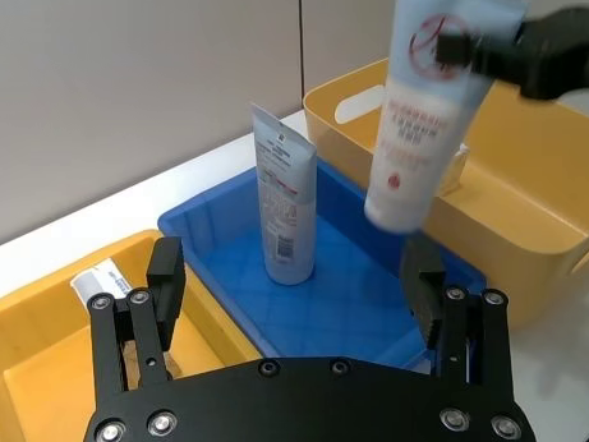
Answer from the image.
Q1. What's the range from the camera to the surface at (323,331)? Answer in centimeters.
A1. 46.3

Q2. What's the range from the camera to the surface at (234,169)? Answer in centimeters.
A2. 64.9

Q3. What's the range from the camera to the surface at (458,231)? Answer in centimeters.
A3. 42.1

Q4. What's the range from the camera to the surface at (409,436)? Answer in centimeters.
A4. 10.9

